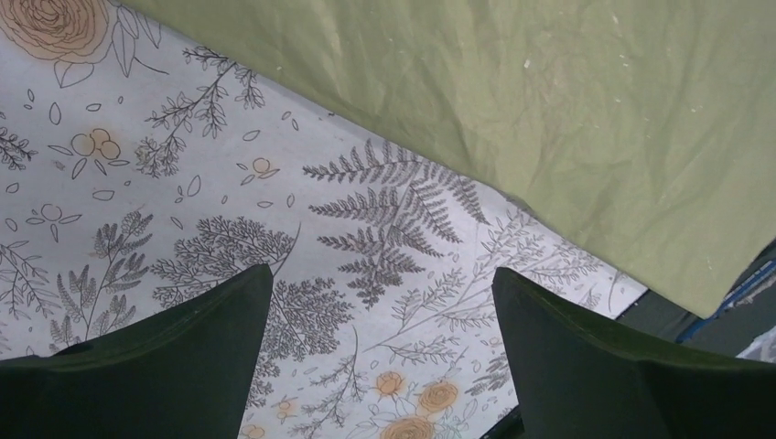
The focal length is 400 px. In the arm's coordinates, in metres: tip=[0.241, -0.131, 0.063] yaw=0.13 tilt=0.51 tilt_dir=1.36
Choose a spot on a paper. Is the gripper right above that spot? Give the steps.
Paper: at (597, 104)
Where the gripper would land: (364, 217)
Error right in the image ≈ 0.117 m
Error up in the image ≈ 0.055 m
Image right, in the arm's axes = (cos(yaw), sin(yaw)) = (cos(0.13), sin(0.13)) = (0.992, 0.130)
Image up, in the arm's axes = (-sin(yaw), cos(yaw)) = (-0.130, 0.992)
Move = error right * image right + error up * image up = 0.117 * (0.992, 0.130) + 0.055 * (-0.130, 0.992) = (0.109, 0.070) m
Target = tip + move = (0.241, -0.131) + (0.109, 0.070) = (0.350, -0.061) m
Length of the move = sqrt(0.109^2 + 0.070^2) = 0.130 m
Lined up (within 0.02 m)? 0.130 >= 0.02, so no
